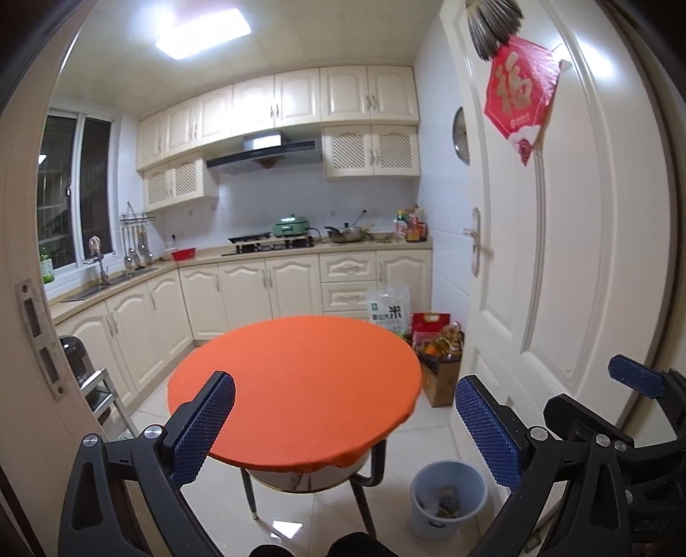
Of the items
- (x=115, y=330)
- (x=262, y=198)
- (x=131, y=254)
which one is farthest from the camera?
(x=262, y=198)

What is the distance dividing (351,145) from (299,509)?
7.949 ft

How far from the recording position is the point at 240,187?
8.075 feet

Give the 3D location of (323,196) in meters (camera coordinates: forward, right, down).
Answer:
(2.450, -0.176, -0.870)

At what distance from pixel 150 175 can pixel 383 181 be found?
2337mm

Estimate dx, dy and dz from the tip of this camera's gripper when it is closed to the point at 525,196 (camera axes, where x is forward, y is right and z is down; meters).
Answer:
(0.406, 0.456, -0.267)

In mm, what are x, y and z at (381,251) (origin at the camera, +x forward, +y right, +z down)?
(2003, 289, -277)

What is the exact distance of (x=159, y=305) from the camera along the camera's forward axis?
1.549 metres

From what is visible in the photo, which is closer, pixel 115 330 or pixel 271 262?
pixel 115 330

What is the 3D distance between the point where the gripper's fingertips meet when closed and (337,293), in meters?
1.971

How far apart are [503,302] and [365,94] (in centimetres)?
209.0

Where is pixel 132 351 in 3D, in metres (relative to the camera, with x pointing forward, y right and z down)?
(1.253, -1.285, 0.386)

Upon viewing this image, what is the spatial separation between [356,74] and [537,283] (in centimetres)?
230.6

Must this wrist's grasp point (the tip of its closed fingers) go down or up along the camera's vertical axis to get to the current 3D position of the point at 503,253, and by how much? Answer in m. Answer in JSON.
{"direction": "up", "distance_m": 0.144}

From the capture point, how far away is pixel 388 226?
2.452 metres

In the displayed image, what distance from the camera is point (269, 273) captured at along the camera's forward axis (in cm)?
212.5

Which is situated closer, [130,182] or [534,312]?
[534,312]

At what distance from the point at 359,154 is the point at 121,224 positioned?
85.87 inches

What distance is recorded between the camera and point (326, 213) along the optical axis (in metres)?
2.486

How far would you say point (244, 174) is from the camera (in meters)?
2.426

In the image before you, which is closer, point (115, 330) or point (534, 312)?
point (534, 312)

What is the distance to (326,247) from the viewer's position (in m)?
2.040

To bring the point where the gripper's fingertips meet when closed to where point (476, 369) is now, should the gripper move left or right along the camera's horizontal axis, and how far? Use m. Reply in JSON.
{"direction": "right", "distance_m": 0.530}

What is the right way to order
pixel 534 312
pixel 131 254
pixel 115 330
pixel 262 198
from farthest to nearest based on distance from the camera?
pixel 262 198
pixel 131 254
pixel 115 330
pixel 534 312

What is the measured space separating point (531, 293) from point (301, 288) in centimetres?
176.0

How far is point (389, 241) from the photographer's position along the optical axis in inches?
85.62

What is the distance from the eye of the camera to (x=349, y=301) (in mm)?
2106
